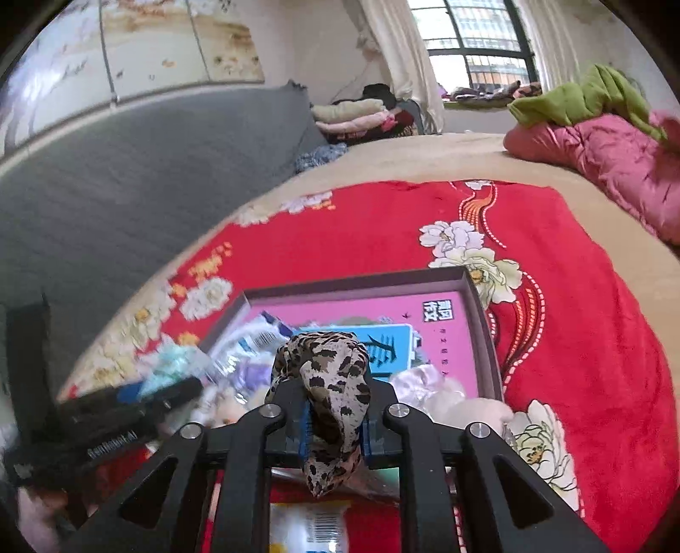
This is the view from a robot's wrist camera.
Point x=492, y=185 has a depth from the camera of 46.7 cm.
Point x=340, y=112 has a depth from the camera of 150.3 cm.
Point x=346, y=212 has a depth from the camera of 52.7 cm.
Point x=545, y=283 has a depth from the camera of 23.2 cm.
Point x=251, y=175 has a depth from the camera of 100.0 cm.
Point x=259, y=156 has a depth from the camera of 104.6 cm.
